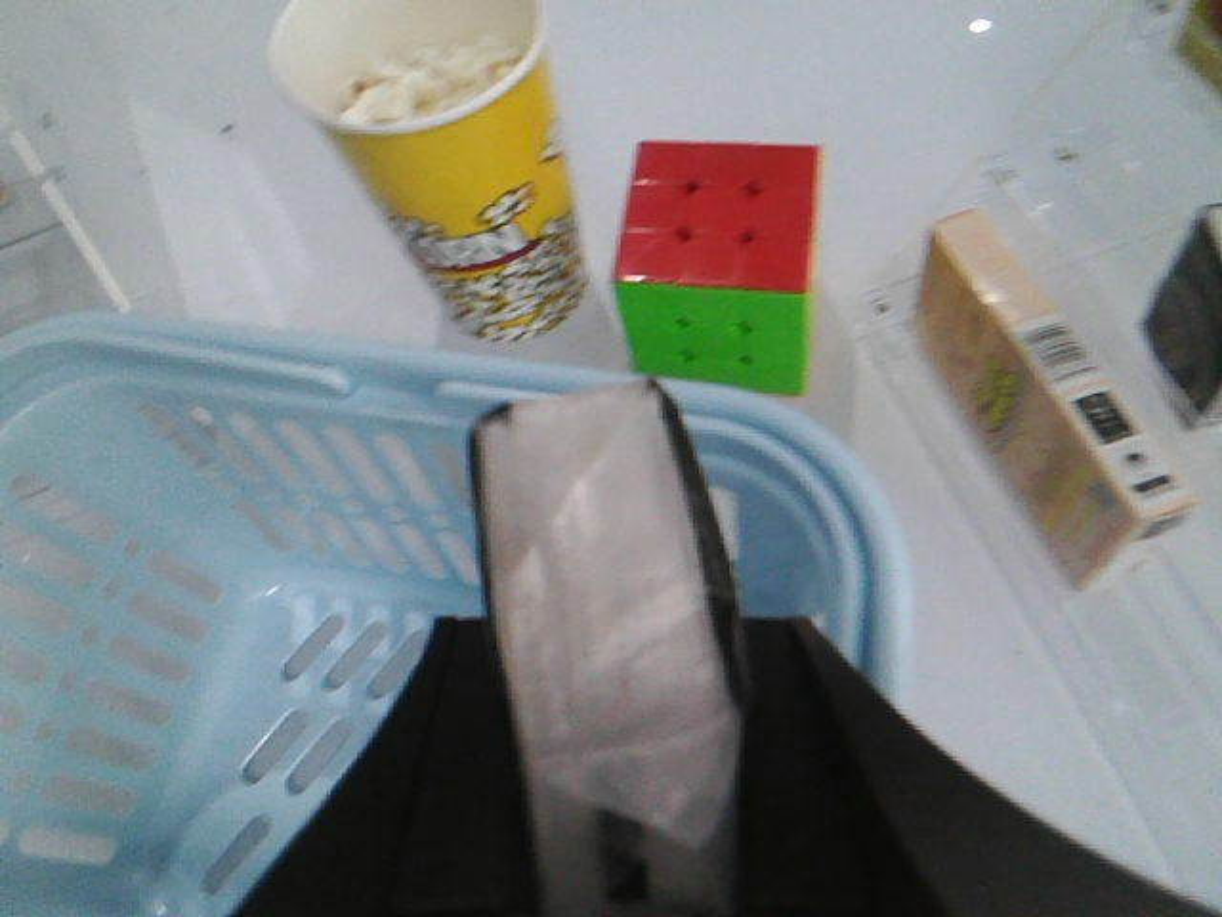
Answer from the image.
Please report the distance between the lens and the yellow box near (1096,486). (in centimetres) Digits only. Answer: 36
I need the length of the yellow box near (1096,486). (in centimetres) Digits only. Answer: 15
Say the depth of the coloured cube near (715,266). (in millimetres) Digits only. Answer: 416
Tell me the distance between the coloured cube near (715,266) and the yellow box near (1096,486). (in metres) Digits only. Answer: 0.18
